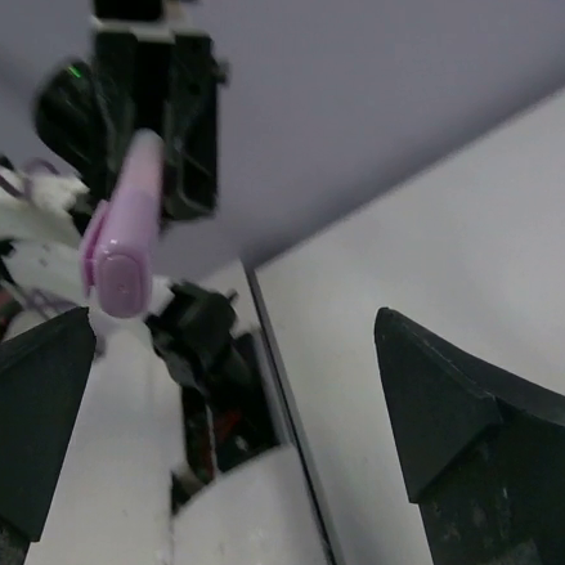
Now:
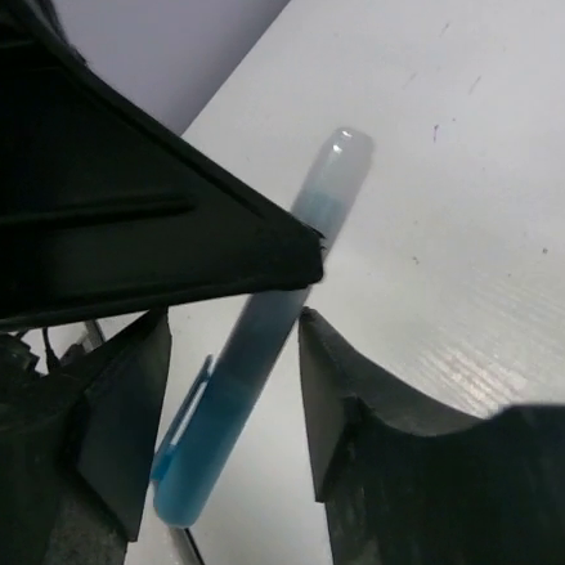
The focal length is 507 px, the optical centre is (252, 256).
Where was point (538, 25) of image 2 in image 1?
out of view
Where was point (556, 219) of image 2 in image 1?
out of view
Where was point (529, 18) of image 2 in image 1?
out of view
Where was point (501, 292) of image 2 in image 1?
out of view
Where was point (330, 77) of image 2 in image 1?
[542, 196]
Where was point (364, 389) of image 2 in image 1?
on the gripper
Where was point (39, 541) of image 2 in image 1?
on the gripper
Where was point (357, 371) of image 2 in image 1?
on the gripper
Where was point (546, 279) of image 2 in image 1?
out of view
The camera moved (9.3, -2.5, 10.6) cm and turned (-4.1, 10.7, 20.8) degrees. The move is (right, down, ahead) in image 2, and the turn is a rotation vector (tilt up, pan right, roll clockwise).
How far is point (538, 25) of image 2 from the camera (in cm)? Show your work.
Match in image 1: out of view, so can't triangulate
Depth ~ 37.2 cm
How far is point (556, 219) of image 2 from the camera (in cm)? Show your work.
Match in image 1: out of view, so can't triangulate
Depth ~ 28.5 cm
